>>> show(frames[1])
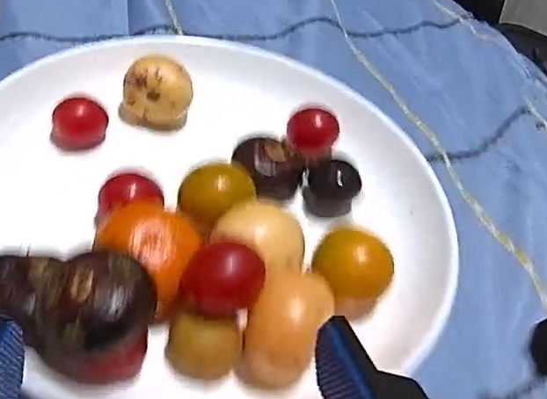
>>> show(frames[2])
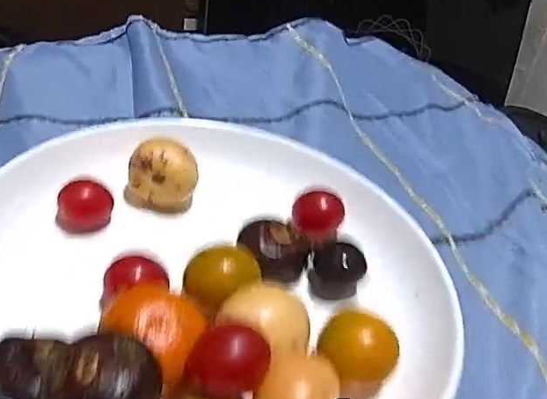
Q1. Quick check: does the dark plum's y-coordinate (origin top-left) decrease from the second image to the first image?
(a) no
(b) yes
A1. b

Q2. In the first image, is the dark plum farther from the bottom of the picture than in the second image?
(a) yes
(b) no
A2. a

